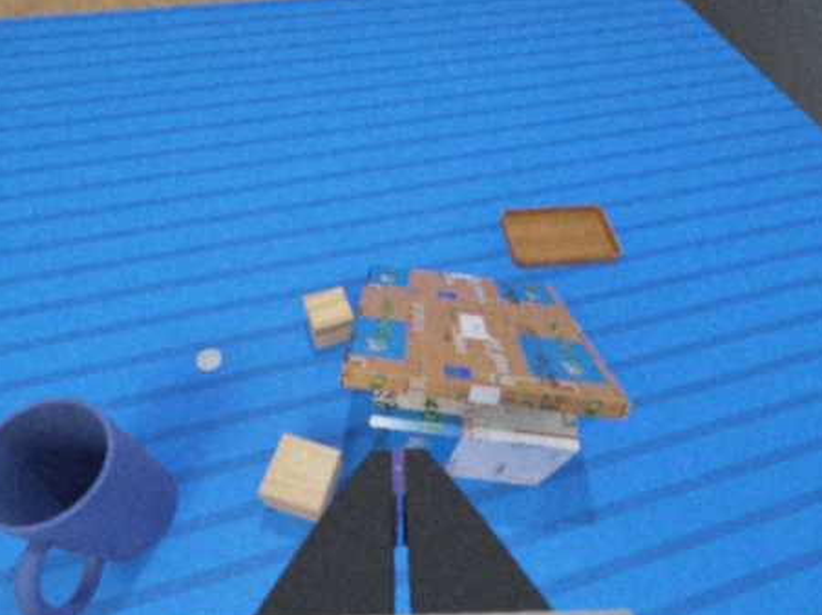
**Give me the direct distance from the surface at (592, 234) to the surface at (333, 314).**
about 277 mm

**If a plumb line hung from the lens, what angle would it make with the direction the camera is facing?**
about 34 deg

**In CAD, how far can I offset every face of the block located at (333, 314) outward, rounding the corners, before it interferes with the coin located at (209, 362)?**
about 73 mm

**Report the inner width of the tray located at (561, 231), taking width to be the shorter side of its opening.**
about 62 mm

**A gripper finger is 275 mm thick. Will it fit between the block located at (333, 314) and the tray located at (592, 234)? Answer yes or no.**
no

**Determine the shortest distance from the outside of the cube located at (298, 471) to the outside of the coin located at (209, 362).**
about 91 mm

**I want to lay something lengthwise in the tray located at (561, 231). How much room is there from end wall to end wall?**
about 102 mm

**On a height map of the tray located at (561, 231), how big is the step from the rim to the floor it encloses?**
about 9 mm

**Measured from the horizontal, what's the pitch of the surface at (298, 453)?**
about 0 deg

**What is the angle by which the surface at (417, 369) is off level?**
about 32 deg

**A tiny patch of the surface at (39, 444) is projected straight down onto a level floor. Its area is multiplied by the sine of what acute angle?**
about 0 deg

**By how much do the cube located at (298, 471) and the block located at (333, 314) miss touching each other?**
about 85 mm

